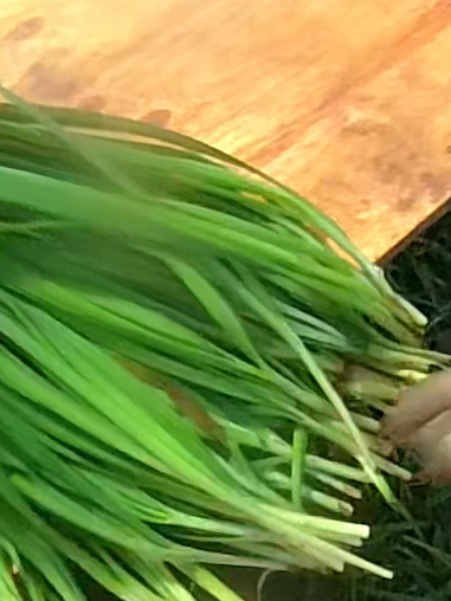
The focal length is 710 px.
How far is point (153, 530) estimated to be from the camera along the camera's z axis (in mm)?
299

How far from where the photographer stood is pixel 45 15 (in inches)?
21.34

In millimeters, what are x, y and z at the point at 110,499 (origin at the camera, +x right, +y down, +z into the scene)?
(-48, 84, 293)

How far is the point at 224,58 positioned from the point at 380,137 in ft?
0.40

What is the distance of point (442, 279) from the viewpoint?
1125mm

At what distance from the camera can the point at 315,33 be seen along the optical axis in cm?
50.6

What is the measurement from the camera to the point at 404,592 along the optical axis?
0.81 m

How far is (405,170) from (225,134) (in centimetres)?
11.0

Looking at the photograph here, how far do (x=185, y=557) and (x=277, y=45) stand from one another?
0.34 m

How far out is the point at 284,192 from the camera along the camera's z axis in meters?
0.35

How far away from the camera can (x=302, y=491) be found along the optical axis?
33.7cm

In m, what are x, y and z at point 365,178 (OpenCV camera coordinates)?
(0.082, -0.069, 0.423)

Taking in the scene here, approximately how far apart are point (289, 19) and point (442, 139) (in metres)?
0.15

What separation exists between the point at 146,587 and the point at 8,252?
154 millimetres

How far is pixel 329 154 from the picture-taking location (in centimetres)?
43.5

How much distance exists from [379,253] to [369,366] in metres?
0.07

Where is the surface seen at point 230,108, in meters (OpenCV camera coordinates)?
(0.005, -0.115, 0.466)

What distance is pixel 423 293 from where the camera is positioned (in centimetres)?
110.8
